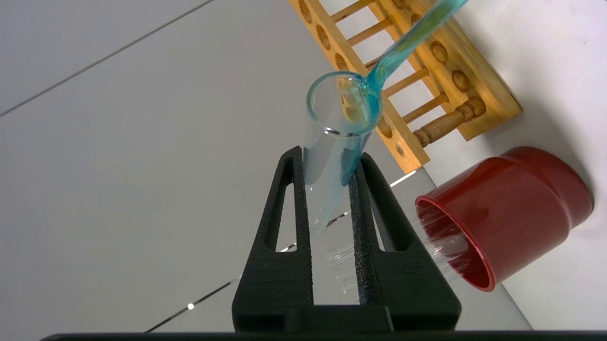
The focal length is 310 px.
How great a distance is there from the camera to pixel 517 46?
197mm

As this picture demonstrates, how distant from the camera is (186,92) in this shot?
46.9 centimetres

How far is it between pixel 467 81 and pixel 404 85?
5.2cm

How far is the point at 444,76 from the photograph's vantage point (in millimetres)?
257

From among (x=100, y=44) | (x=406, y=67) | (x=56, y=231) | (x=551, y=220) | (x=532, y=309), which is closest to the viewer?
(x=551, y=220)

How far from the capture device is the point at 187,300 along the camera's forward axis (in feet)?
1.378

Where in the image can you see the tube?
(334, 141)

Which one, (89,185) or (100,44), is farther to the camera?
(100,44)

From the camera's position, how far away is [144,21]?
1.606ft

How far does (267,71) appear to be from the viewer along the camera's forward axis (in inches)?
18.54

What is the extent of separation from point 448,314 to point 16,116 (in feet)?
2.076

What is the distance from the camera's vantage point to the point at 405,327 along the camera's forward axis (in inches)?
2.61

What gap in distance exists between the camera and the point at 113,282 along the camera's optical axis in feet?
1.405

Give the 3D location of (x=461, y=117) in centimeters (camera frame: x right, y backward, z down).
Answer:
(12.3, -23.2, -3.9)

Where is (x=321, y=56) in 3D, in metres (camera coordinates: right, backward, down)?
(0.032, -0.471, -0.172)

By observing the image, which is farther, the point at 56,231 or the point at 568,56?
the point at 56,231

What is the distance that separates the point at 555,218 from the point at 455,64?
0.424ft
